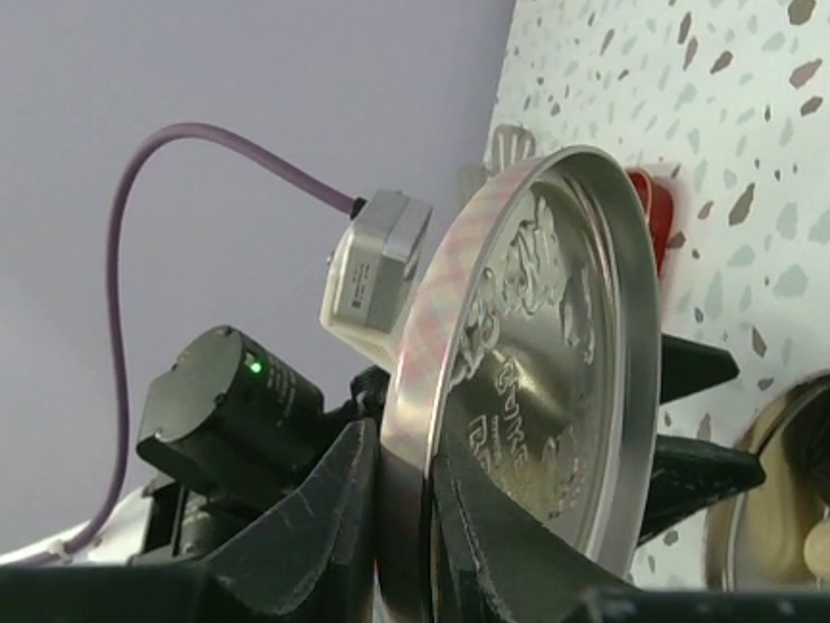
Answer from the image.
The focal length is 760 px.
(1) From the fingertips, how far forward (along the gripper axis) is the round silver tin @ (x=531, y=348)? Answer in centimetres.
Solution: approx. 4.2 cm
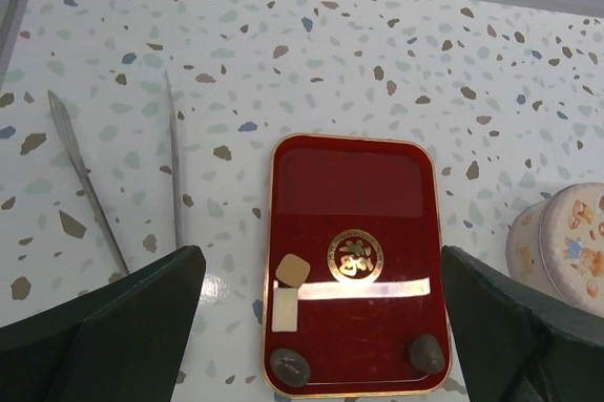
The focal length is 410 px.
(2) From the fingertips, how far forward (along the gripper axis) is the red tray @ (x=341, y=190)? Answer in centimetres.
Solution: approx. 19.5 cm
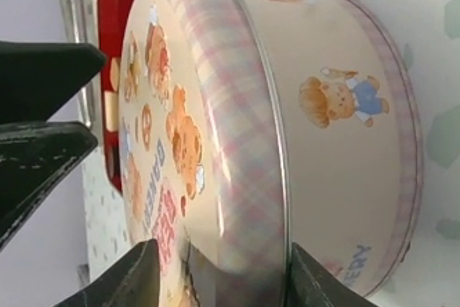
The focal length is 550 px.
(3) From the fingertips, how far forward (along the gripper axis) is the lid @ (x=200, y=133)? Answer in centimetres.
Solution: approx. 1.0 cm
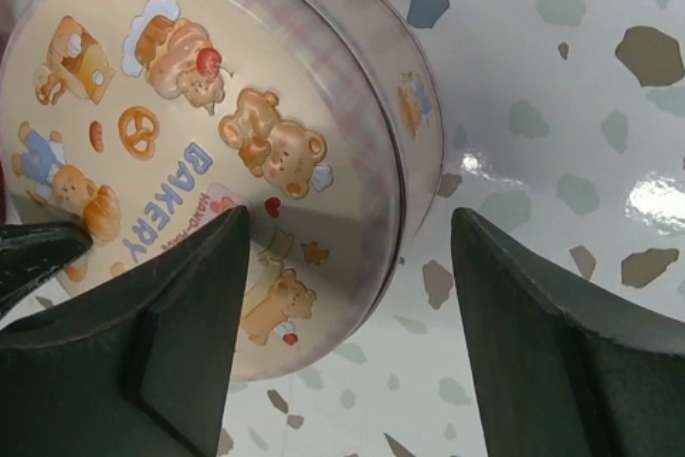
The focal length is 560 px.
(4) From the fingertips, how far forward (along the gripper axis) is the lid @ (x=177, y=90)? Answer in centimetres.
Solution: approx. 2.4 cm
